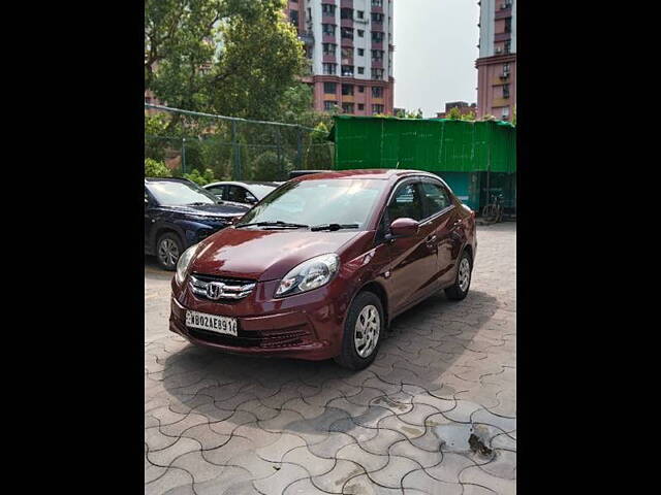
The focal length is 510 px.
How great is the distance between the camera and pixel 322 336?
3449 millimetres

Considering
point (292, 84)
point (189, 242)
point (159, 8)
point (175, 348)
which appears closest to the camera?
point (175, 348)

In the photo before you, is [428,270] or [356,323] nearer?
[356,323]

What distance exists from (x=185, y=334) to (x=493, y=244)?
8.39 metres

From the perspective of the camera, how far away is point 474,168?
49.0ft

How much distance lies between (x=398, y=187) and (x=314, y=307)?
1676mm

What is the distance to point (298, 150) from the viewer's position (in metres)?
16.7

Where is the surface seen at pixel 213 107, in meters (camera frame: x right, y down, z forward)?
(-5.66, -6.76, 24.50)

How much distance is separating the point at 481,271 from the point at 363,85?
7602 cm

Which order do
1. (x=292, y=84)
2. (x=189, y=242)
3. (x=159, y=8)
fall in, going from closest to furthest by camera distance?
(x=189, y=242) → (x=159, y=8) → (x=292, y=84)

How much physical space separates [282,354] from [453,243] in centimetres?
262

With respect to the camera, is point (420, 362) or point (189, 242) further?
point (189, 242)

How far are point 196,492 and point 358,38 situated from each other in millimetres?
84799

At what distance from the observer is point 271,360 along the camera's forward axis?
4.05 metres

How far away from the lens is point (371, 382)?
3.60m

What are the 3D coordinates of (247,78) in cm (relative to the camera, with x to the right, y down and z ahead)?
(-390, -792, 2378)

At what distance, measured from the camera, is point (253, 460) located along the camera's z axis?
2.66m

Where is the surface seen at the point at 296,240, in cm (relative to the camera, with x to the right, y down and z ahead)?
(-26, -5, 390)

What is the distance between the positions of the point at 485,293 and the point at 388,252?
2.77 meters

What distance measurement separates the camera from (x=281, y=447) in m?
2.78

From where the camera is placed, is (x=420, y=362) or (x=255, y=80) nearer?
(x=420, y=362)

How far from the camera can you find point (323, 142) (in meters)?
18.2

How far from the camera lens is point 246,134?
1518 cm
